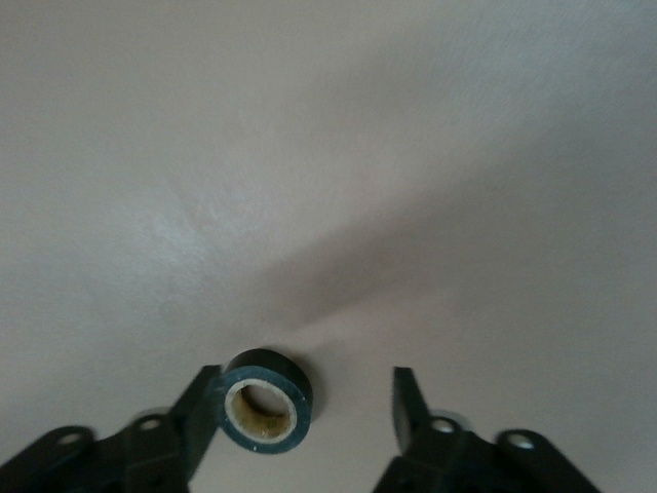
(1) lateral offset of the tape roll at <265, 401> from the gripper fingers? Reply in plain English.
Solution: 1.1 inches to the left or so.
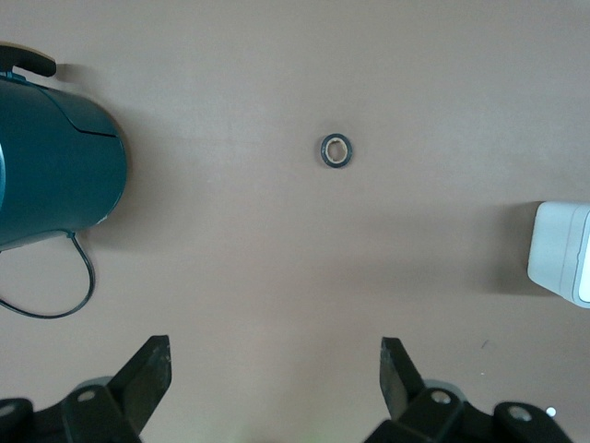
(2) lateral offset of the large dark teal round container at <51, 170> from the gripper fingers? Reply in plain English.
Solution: 11.1 inches to the left or so.
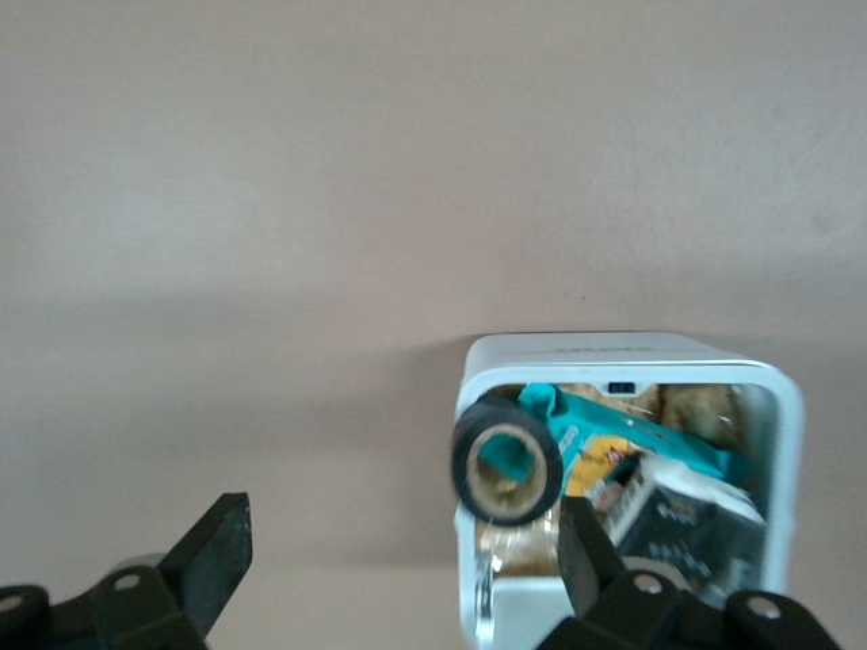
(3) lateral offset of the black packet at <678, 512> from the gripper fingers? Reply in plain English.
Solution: 4.4 inches to the right or so.
